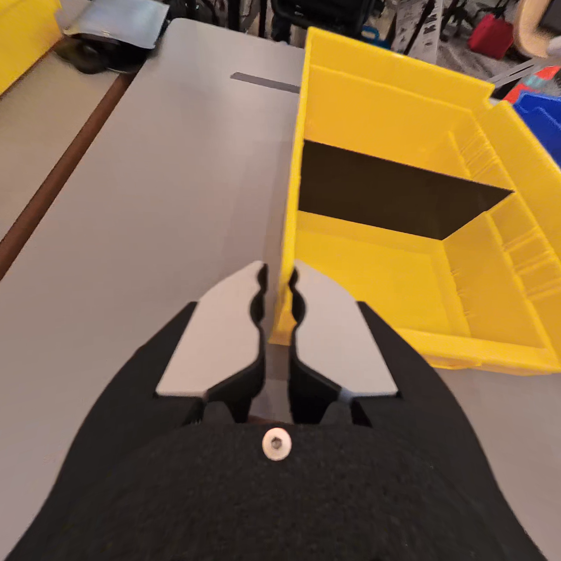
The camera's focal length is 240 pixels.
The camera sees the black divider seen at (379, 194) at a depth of 8.8in.
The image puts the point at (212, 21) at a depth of 79.5in.
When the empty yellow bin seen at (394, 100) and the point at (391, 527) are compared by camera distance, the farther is the empty yellow bin seen at (394, 100).
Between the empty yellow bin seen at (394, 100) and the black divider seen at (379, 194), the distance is 5.5in.
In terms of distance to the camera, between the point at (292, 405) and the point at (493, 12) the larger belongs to the point at (493, 12).
